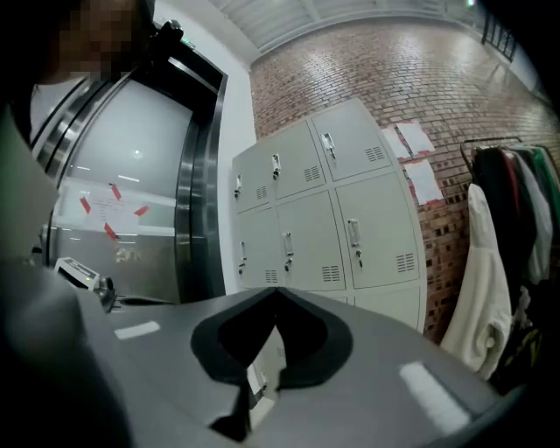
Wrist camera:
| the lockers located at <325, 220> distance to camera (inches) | 20.9 |
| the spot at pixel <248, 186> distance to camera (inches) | 30.2 |
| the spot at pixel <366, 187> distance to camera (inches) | 18.2 |
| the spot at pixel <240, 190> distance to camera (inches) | 31.4 |
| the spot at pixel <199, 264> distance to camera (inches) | 25.8 |
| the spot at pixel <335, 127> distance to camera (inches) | 21.3 |
